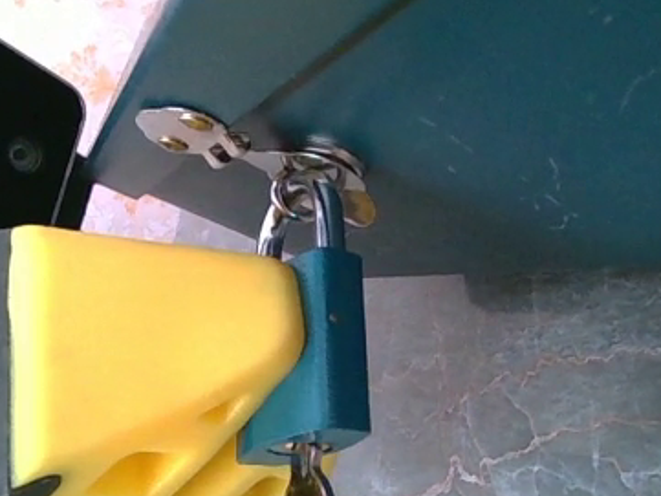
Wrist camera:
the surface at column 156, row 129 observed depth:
4.2 in
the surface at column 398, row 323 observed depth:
8.3 in
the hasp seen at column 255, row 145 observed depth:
4.1 in
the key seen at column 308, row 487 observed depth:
3.6 in
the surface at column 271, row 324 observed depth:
3.5 in
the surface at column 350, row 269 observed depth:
3.6 in
